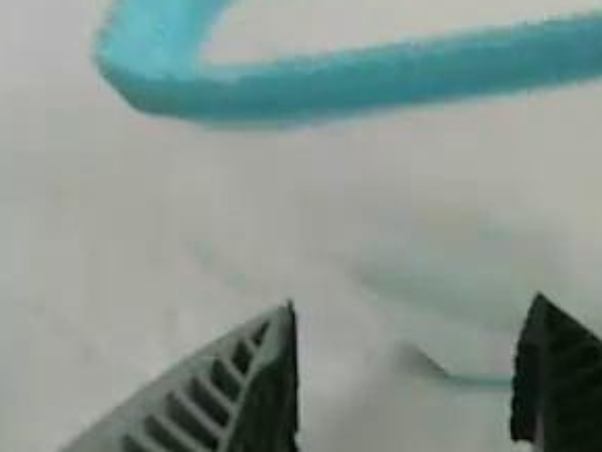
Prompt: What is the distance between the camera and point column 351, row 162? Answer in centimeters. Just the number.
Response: 32.0

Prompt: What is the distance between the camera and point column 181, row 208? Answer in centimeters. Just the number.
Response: 32.9

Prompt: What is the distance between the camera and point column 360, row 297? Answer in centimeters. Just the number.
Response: 30.5

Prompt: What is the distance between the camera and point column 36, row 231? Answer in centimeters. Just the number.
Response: 33.6

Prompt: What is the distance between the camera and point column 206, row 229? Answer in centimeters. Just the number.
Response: 32.4

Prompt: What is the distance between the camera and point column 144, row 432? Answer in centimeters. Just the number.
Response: 10.9

